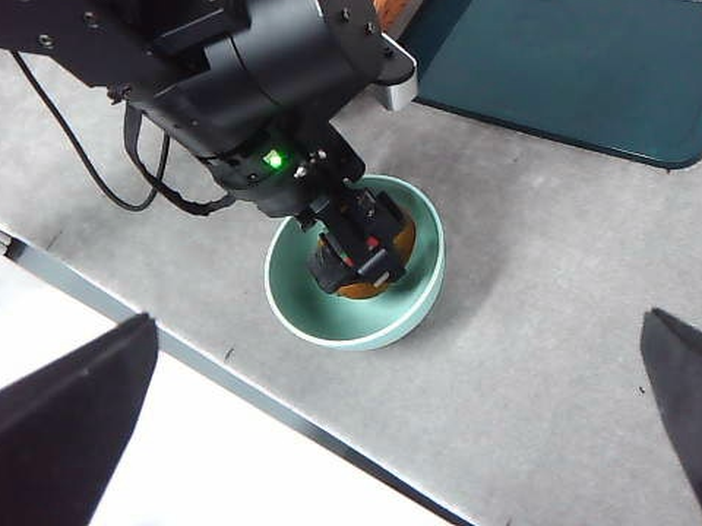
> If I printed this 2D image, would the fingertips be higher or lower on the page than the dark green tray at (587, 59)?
lower
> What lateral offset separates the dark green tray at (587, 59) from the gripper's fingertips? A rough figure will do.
146 mm right
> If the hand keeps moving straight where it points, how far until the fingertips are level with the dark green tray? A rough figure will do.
406 mm
